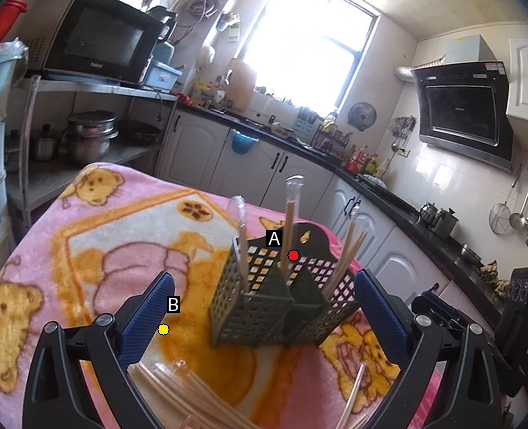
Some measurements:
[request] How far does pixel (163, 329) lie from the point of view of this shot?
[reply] 22.1 centimeters.
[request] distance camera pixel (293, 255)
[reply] 26.1 centimeters.
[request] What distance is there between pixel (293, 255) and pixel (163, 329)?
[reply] 18.4 centimeters.
